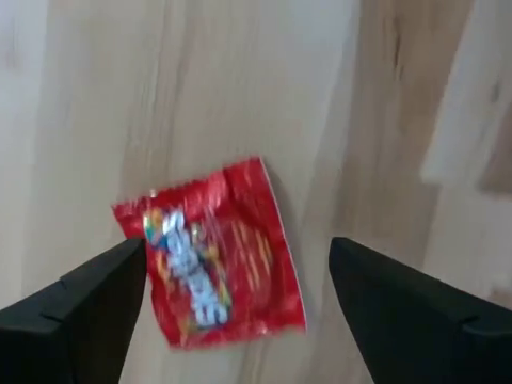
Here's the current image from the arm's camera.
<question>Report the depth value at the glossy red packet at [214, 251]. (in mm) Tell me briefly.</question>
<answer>Looks like 158 millimetres.</answer>
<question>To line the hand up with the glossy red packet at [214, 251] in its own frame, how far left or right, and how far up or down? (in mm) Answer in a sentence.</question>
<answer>The gripper should go 9 millimetres left and 23 millimetres down.</answer>
